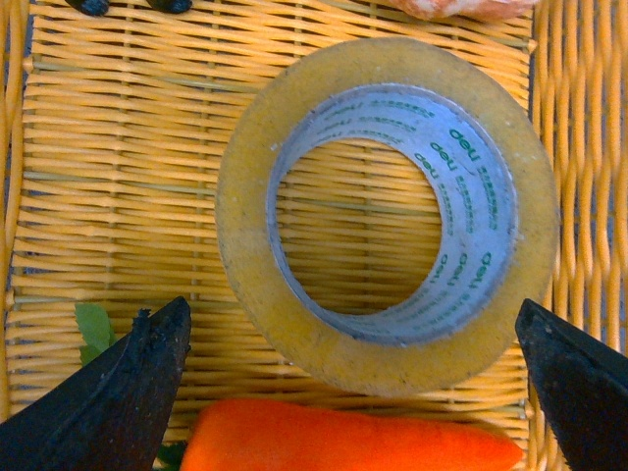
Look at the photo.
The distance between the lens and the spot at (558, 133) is 17.6 centimetres.
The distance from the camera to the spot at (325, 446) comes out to 13.2 centimetres.
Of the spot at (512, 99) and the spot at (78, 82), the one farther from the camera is the spot at (78, 82).
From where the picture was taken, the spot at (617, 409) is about 7.1 centimetres away.
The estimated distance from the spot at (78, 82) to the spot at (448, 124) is 14.2 centimetres.
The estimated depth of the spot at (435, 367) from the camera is 11.8 centimetres.
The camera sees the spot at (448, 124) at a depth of 13.4 centimetres.
